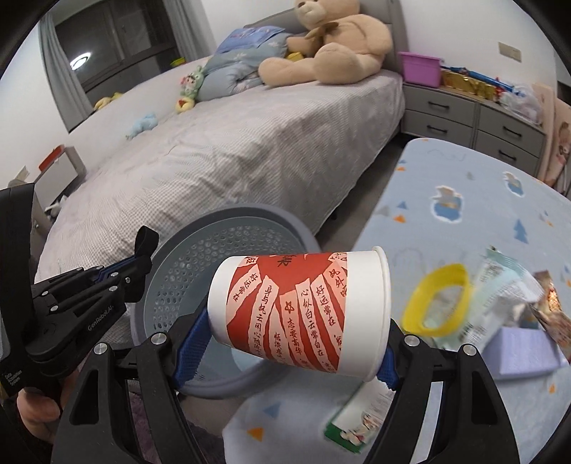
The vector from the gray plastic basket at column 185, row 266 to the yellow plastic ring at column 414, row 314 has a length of 34 cm.
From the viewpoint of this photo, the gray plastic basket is 34 cm away.
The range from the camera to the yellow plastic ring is 18 cm.
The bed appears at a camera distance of 54 cm.
